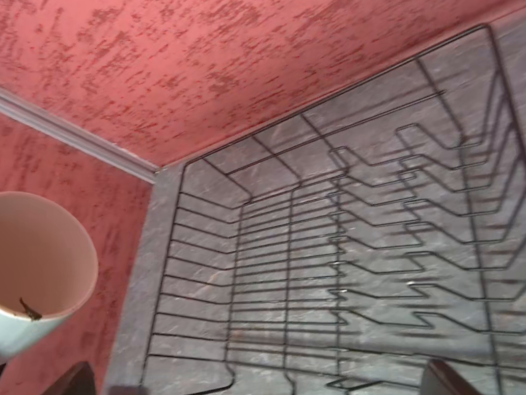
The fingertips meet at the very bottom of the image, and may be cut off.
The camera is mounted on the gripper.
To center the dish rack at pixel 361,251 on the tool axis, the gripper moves 141 mm right and 173 mm down.
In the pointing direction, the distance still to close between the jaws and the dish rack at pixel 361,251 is 285 mm.
